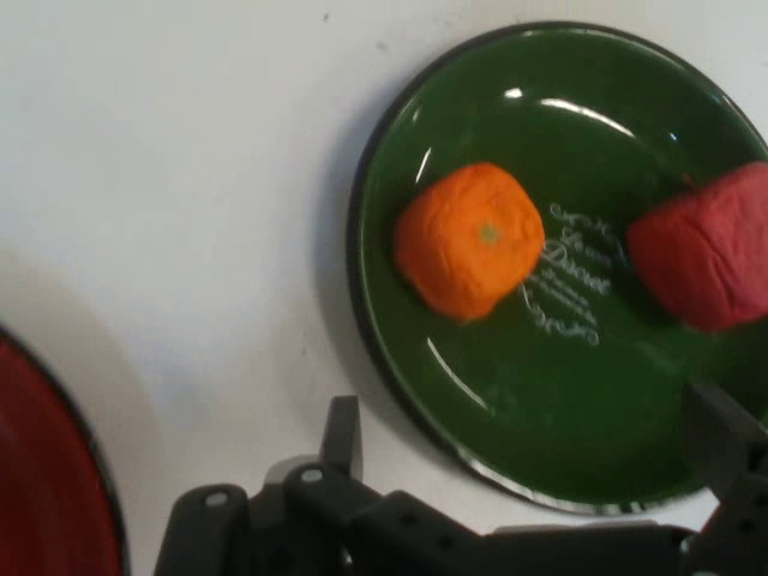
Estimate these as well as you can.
(1) From the viewpoint of someone looking out from the camera, is the green plate near (503, 407) on their left or right?
Solution: right
(2) To stop the red fruit near (705, 247) from being pushed sideways into the orange fruit near (468, 240), which side of the red fruit near (705, 247) should a stopper go on, left or right, as the camera sees it?
Solution: left
(3) After a pan to centre the red fruit near (705, 247) that goes twice as far as needed, on which side of centre does the red fruit near (705, 247) end up, right or left?
Solution: left
